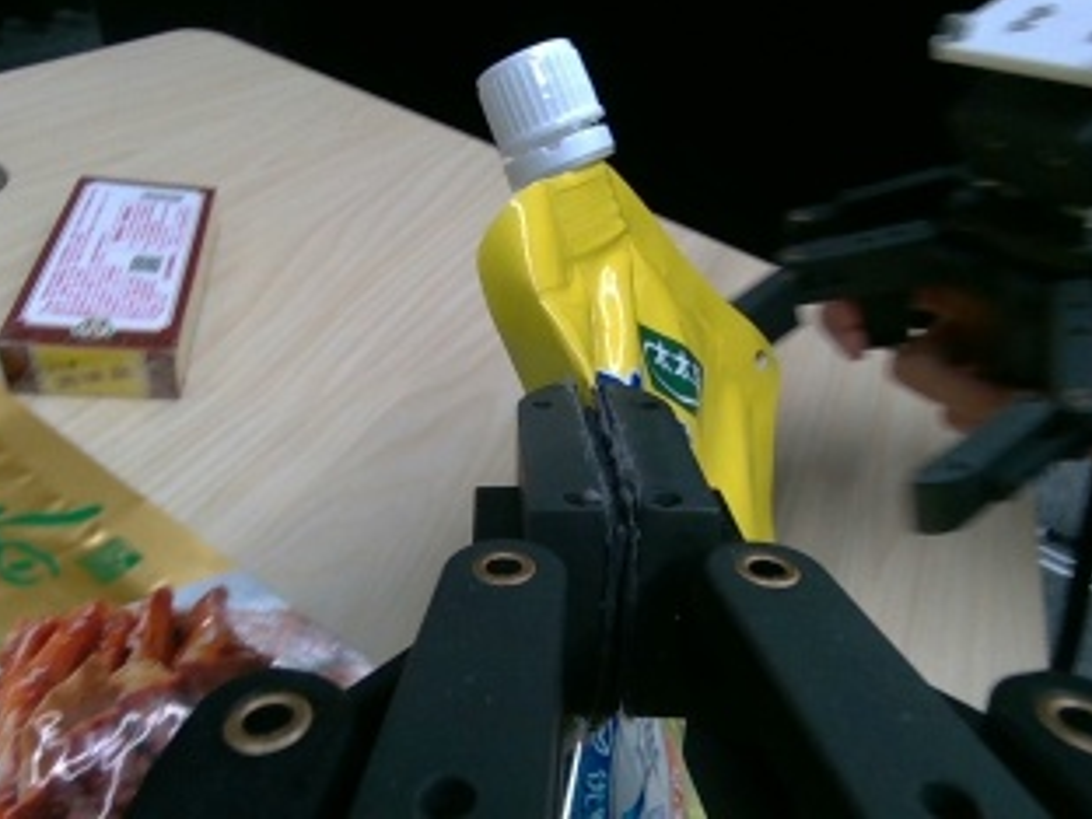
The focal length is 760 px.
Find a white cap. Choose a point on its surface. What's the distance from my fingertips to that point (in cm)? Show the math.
Where the fingertips would meet: pixel (586, 449), depth: about 11.4 cm
White cap: pixel (544, 99), depth: about 11.5 cm
Ahead = object depth - fingertip depth = 11.5 - 11.4 = 0.1 cm
Right of the fingertips: about -0.6 cm
Down from the fingertips: about -5.3 cm
Straight-line distance = sqrt(ahead^2 + right^2 + down^2) = sqrt(0.1^2 + (-0.6)^2 + (-5.3)^2) = 5.3 cm
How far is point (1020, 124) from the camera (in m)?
0.20
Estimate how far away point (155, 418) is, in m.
0.28
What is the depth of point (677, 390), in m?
0.13
